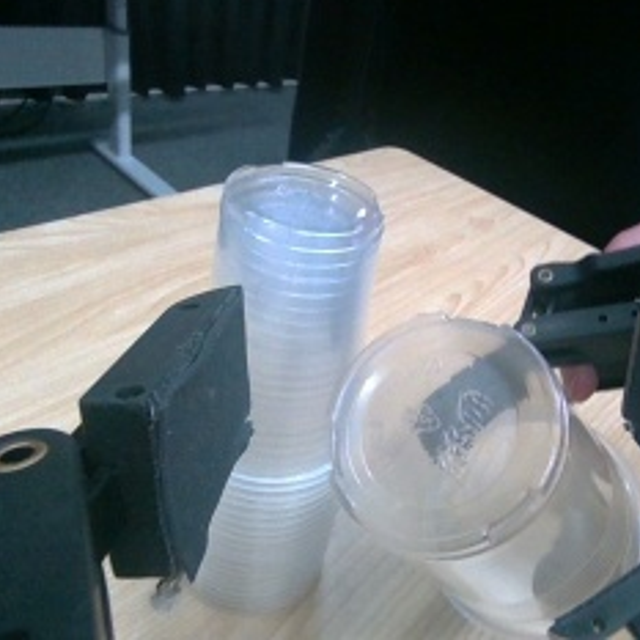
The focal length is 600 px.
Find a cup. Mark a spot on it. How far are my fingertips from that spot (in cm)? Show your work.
Where the fingertips would meet: at (435, 350), depth ≈ 11.4 cm
Cup: at (487, 490), depth ≈ 10.9 cm
Forward = object depth − fingertip depth = 10.9 − 11.4 = -0.5 cm
Right of the fingertips ≈ 0.9 cm
Down from the fingertips ≈ 2.5 cm
Distance = √(forward² + right² + down²) = √((-0.5)² + 0.9² + 2.5²) = 2.7 cm
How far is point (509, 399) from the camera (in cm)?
11.4
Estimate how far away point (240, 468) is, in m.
0.21
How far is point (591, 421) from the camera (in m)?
0.42
